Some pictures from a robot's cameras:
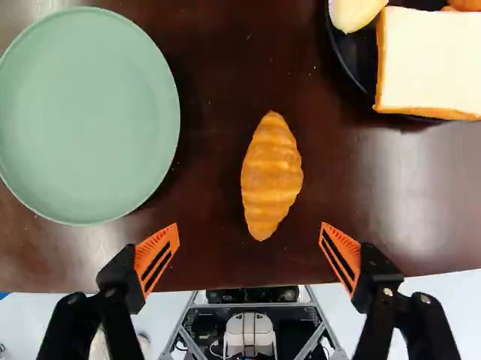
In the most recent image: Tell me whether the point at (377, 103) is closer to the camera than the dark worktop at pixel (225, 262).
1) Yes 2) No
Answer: 1
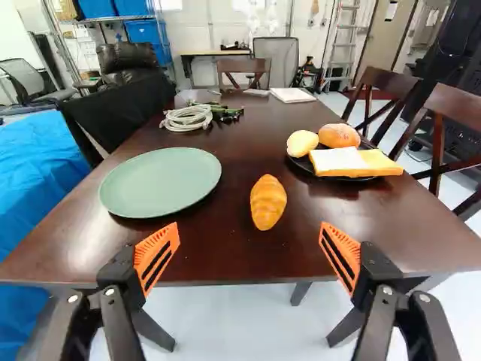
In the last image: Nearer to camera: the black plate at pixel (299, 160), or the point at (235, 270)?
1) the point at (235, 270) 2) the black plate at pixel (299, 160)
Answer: 1
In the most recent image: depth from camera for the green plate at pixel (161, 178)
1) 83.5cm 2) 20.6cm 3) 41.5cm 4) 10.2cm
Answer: 3
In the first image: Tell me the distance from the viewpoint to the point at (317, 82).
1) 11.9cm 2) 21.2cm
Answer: 2
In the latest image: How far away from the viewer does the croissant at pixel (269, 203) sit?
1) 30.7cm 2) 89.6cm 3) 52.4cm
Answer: 1
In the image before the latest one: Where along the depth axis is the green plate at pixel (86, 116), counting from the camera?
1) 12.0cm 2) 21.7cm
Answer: 2
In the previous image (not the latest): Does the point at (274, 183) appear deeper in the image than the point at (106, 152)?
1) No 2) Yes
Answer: 1
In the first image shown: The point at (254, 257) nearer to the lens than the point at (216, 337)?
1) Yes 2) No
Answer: 1
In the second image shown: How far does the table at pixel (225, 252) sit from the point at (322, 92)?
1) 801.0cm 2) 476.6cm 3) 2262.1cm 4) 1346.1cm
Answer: 2
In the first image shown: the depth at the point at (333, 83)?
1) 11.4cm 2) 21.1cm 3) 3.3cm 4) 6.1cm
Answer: 2
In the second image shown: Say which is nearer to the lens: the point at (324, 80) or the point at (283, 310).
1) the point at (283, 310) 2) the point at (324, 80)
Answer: 1
